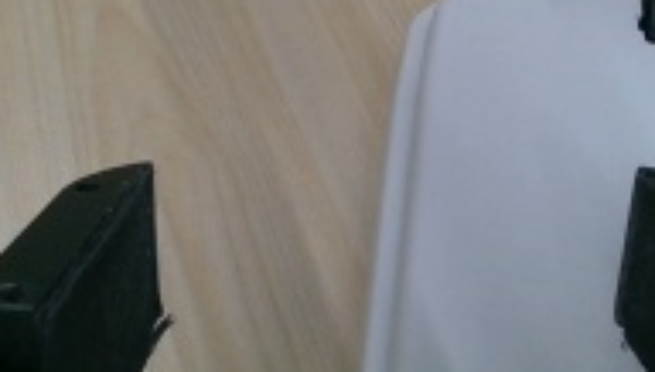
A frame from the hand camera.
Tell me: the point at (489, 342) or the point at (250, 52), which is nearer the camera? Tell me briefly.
The point at (489, 342) is closer to the camera.
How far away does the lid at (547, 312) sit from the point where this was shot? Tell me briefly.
About 14.7 centimeters.
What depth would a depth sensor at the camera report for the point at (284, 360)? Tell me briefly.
Depth: 16.9 centimeters.
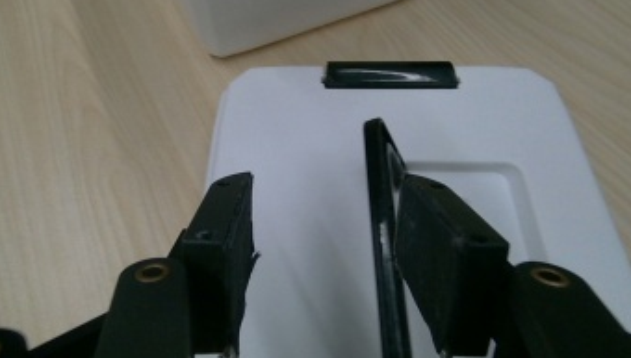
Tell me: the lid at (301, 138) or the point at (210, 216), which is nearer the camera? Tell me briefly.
The point at (210, 216) is closer to the camera.
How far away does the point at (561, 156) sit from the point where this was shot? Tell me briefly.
About 19.3 centimeters.
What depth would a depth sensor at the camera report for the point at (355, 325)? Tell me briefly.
Depth: 15.6 centimeters.
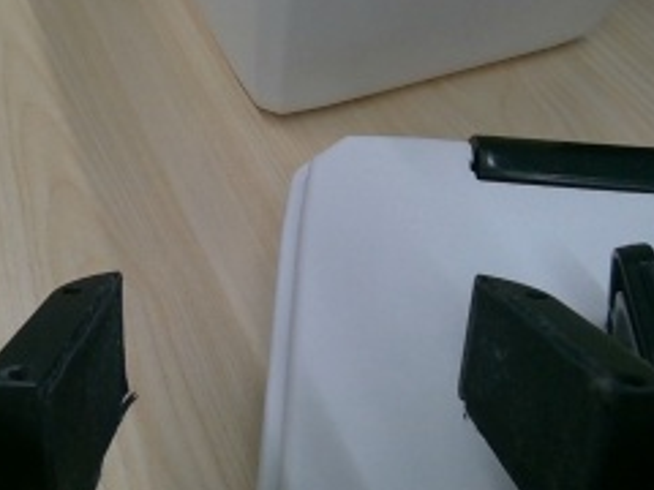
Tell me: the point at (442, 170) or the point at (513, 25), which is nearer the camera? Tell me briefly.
The point at (442, 170) is closer to the camera.
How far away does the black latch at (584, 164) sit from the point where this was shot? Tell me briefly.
About 19.3 centimeters.
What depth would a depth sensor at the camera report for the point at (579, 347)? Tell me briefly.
Depth: 8.0 centimeters.
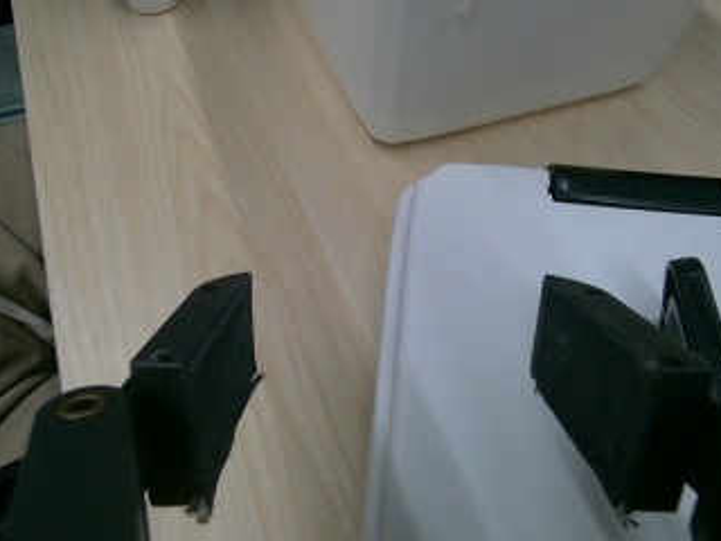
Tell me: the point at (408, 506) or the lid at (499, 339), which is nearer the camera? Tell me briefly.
The point at (408, 506) is closer to the camera.
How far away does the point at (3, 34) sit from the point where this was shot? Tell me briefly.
About 126.5 centimeters.
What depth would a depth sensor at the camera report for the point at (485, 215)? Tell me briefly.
Depth: 17.8 centimeters.
